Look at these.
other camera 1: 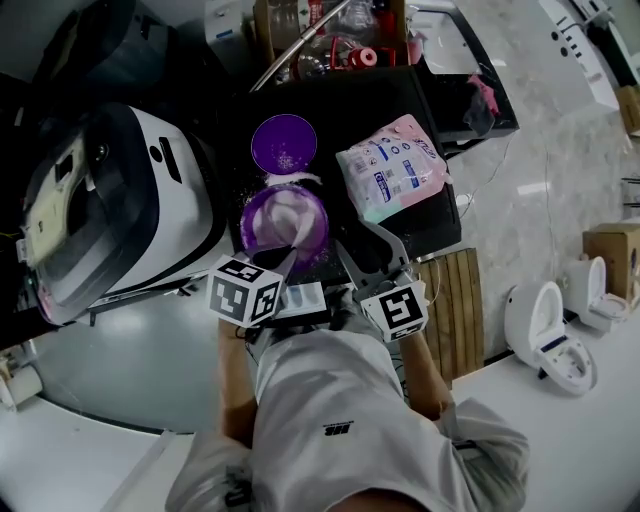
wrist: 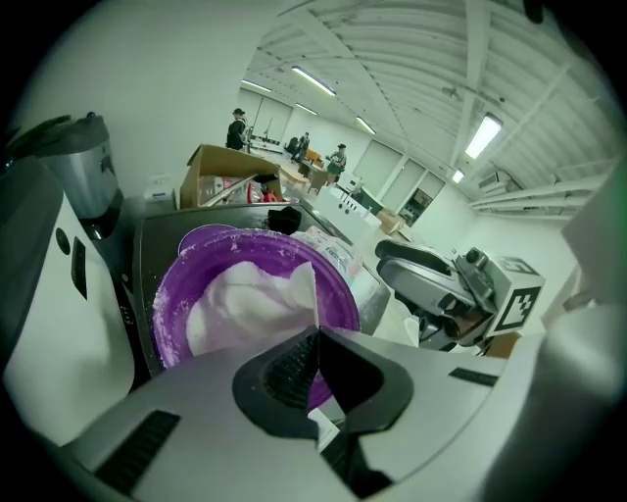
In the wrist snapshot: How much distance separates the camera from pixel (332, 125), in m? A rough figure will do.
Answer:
Approximately 4.5 metres
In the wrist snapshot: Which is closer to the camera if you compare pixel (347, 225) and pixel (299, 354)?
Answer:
Pixel (299, 354)
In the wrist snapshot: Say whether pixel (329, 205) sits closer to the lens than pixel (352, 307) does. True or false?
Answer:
False
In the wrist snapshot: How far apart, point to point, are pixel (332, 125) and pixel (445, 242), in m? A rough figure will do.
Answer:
Approximately 5.6 metres
